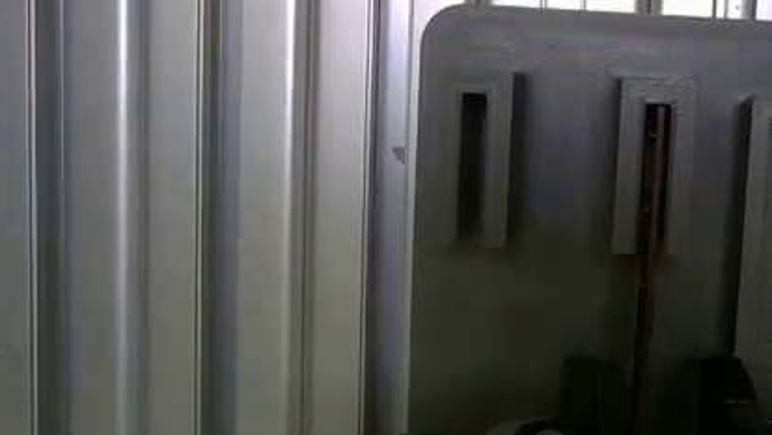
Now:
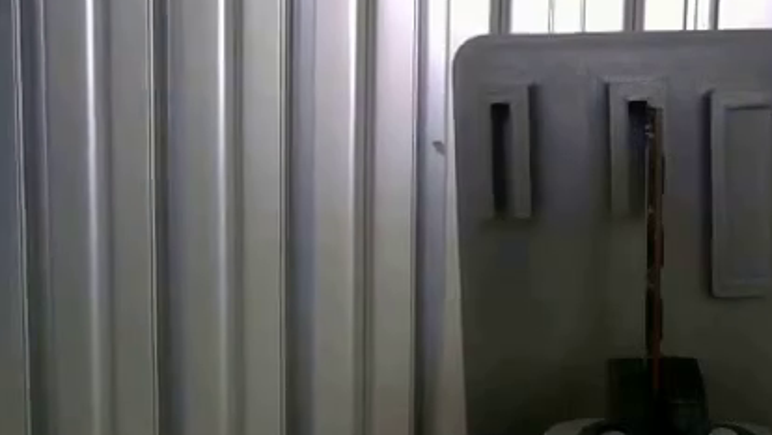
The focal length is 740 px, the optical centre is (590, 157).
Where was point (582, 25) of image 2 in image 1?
[584, 1]
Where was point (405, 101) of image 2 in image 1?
[355, 94]
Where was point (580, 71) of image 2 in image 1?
[584, 60]
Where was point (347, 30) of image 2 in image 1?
[284, 2]
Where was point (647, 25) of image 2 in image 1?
[667, 5]
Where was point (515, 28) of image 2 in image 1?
[499, 1]
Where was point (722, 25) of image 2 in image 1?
[761, 6]
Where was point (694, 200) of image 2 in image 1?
[722, 230]
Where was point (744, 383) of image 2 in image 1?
out of view
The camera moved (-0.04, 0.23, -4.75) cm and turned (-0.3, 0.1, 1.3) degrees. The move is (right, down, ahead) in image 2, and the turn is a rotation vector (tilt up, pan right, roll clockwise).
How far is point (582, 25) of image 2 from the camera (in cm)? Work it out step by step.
Match in image 1: (584, 1)
Lens distortion: small
Corrected for the turn = (584, 1) rotated by (0.3, -0.1, -1.3) degrees = (579, -3)
Shift in y = -3 − 25 = -28 px
Pixels from centre = -3 − 157 = -160 px
Depth = (focal length × move down − pixels from centre × move ahead) / shift = (740 × 0.23 − (-160) × (-4.75)) / (-28) = (170.2 − 760) / (-28) = -589.8 / (-28) = 21.1 cm
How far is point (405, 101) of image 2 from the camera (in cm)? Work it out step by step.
Match in image 1: (355, 94)
Lens distortion: small
Corrected for the turn = (355, 94) rotated by (0.3, -0.1, -1.3) degrees = (352, 95)
Shift in x = 352 − 405 = -53 px
Pixels from centre = 352 − 590 = -238 px
Depth = (focal length × move right − pixels from centre × move ahead) / shift = (740 × (-0.04) − (-238) × (-4.75)) / (-53) = (-29.6 − 1130.5) / (-53) = -1160.1 / (-53) = 21.9 cm
